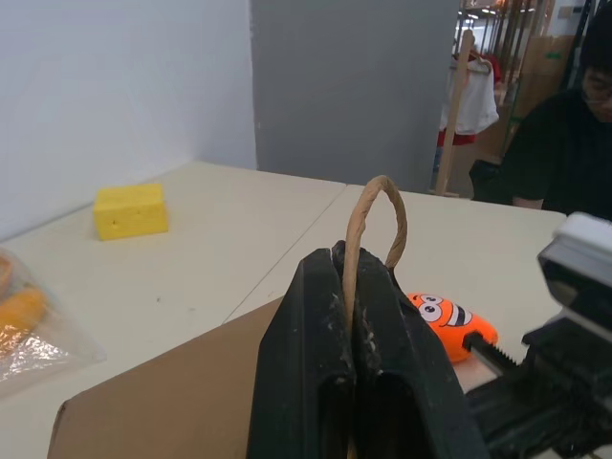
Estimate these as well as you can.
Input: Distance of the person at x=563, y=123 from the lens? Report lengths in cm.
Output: 88.9 centimetres
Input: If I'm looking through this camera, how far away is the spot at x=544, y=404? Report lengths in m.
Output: 0.155 metres
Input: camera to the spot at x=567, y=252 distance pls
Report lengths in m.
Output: 0.150 metres
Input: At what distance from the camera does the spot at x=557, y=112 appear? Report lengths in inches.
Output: 35.4 inches
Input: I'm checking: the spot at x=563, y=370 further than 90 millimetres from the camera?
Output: Yes
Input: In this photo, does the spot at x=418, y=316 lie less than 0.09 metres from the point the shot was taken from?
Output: Yes
